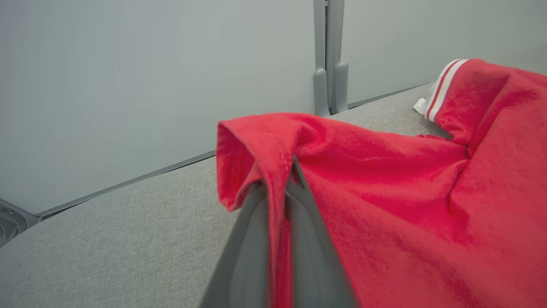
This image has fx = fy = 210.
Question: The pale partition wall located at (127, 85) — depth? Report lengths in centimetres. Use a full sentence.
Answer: The scene depth at the pale partition wall located at (127, 85) is 46.9 cm.

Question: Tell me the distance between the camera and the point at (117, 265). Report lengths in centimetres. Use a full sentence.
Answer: The point at (117, 265) is at a depth of 17.2 cm.

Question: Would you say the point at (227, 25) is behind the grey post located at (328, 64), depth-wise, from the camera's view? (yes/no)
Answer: no

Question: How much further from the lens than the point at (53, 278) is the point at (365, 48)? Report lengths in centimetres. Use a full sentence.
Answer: Relative to the point at (53, 278), the point at (365, 48) is further back by 40.4 cm.

